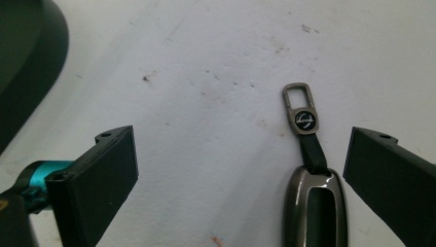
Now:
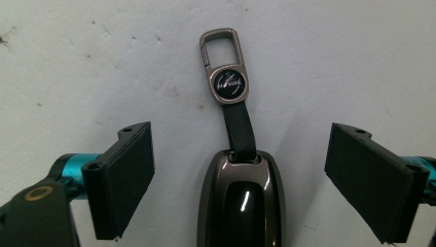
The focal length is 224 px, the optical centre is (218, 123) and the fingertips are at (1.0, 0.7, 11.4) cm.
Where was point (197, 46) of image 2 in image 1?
[279, 93]
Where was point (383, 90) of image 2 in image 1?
[413, 133]
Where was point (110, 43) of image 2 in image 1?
[218, 86]
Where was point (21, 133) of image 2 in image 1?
[153, 142]
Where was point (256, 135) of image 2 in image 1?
[326, 157]
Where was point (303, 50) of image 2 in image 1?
[354, 101]
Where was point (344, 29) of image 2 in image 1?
[383, 88]
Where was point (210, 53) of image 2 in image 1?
[290, 98]
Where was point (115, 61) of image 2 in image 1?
[222, 98]
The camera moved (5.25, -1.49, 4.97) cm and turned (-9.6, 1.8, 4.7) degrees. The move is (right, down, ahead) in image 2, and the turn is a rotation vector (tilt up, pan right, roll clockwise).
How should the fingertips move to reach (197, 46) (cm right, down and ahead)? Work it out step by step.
Match in image 1: (279, 93)
Lens distortion: small
Without the rotation = (279, 93) rotated by (9.6, -1.8, -4.7) degrees = (269, 49)
Shift in x = 269 - 197 = 72 px
Pixels from centre = 269 - 218 = 51 px
Depth = (focal length * move right - pixels from centre * move ahead) / shift = (224 * 5.25 - 51 * 4.97) / 72 = (1176 - 253.47) / 72 = 922.53 / 72 = 12.8 cm
Right of the camera = (x - centre x) * depth / focal length = (197 - 218) * 12.8 / 224 = -1.2 cm
Down from the camera = (y - centre y) * depth / focal length = (46 - 123) * 12.8 / 224 = -4.4 cm
From the fingertips = (right, down, depth) - fingertips = (-1.2, -4.4, 12.8) - (1.0, 0.7, 11.4) = (-2.2, -5.1, 1.4) cm
Between the fingers? no
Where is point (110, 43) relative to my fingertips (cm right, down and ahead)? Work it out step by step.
Match in image 1: (218, 86)
Lens distortion: small
Without the rotation = (218, 86) rotated by (9.6, -1.8, -4.7) degrees = (206, 46)
Shift in x = 206 - 110 = 96 px
Pixels from centre = 206 - 218 = -12 px
Depth = (focal length * move right - pixels from centre * move ahead) / shift = (224 * 5.25 - (-12) * 4.97) / 96 = (1176 - (-59.64)) / 96 = 1235.64 / 96 = 12.9 cm
Right of the camera = (x - centre x) * depth / focal length = (110 - 218) * 12.9 / 224 = -6.2 cm
Down from the camera = (y - centre y) * depth / focal length = (43 - 123) * 12.9 / 224 = -4.6 cm
From the fingertips = (right, down, depth) - fingertips = (-6.2, -4.6, 12.9) - (1.0, 0.7, 11.4) = (-7.2, -5.3, 1.5) cm
Between the fingers? no
